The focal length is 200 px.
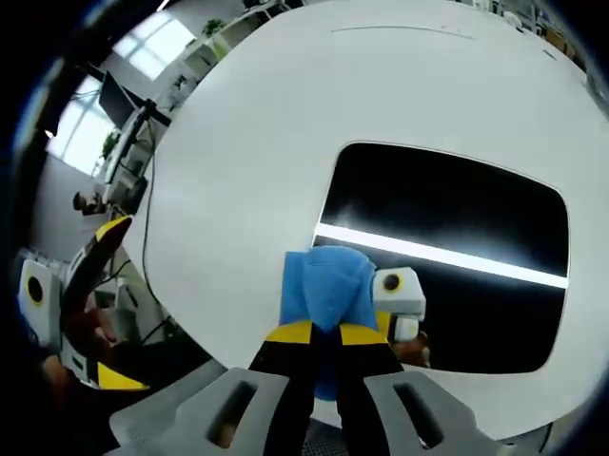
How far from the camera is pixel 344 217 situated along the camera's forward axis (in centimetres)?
14.7

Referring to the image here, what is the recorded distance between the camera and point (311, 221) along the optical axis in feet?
0.524

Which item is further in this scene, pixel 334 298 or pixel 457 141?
pixel 457 141

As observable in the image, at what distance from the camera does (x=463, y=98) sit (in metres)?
0.134

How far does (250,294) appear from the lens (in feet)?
0.540

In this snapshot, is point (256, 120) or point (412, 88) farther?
point (256, 120)

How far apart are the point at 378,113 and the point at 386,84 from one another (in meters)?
0.055

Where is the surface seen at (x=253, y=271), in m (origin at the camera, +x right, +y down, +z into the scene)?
(-0.056, 0.035, 0.169)

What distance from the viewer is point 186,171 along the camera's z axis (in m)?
0.269

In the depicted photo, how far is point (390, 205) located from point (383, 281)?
0.181ft

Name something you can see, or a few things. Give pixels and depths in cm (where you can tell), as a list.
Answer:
- mirror [447, 256]
- blue cleaning cloth [326, 285]: 10.1 cm

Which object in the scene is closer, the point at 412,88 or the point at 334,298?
the point at 334,298

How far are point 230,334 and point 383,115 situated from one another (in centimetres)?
25.8

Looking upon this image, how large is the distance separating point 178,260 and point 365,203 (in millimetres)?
239

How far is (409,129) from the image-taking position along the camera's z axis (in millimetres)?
149

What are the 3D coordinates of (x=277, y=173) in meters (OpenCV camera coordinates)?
(-0.038, -0.057, 0.187)

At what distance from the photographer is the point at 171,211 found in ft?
0.838

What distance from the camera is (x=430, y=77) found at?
6.04 inches
